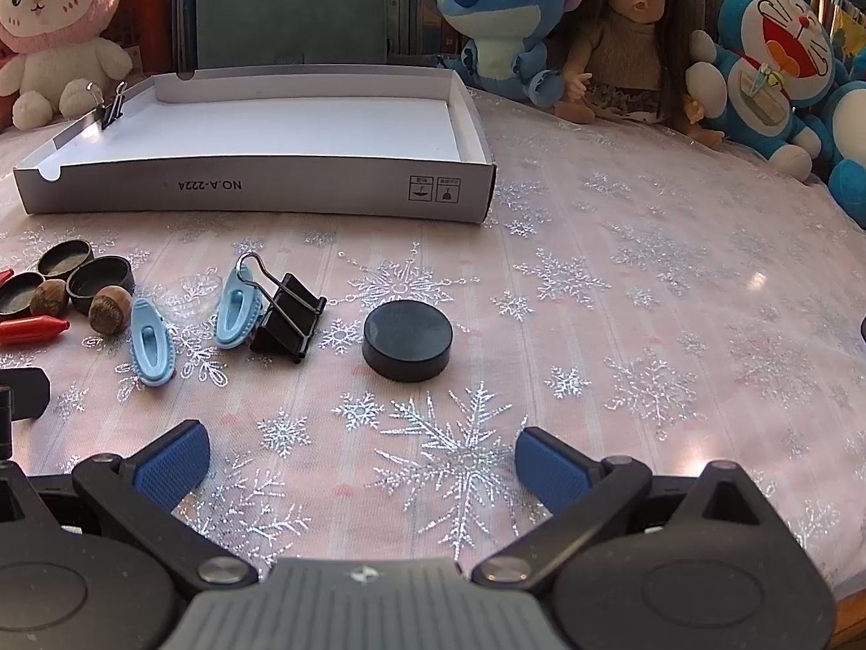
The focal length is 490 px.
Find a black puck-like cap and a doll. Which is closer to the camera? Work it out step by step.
Black puck-like cap: pixel (407, 340), depth ≈ 17.6 cm
Doll: pixel (630, 24), depth ≈ 38.5 cm
Depths: 17.6 < 38.5
Closer: black puck-like cap
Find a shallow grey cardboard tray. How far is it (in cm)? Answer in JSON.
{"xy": [256, 197], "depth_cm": 25.3}
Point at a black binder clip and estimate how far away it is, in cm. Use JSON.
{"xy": [288, 315], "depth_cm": 18.6}
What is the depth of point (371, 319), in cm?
18.4
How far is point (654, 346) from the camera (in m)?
0.191
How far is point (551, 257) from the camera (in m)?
0.238
